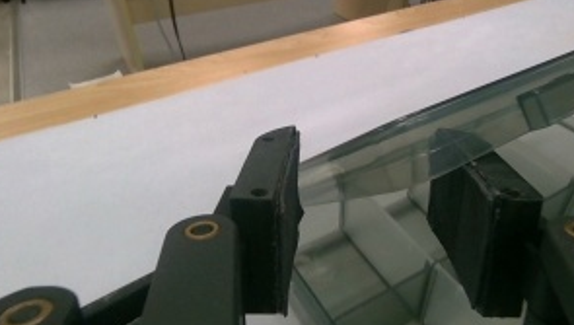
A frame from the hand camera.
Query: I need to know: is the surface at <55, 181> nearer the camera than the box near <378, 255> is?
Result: No.
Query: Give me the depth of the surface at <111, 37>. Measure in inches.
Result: 91.1
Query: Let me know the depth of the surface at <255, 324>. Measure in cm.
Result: 19.6
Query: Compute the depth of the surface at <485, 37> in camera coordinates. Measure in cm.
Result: 43.5
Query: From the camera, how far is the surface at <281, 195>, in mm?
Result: 83
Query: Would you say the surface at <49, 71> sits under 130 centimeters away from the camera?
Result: No.
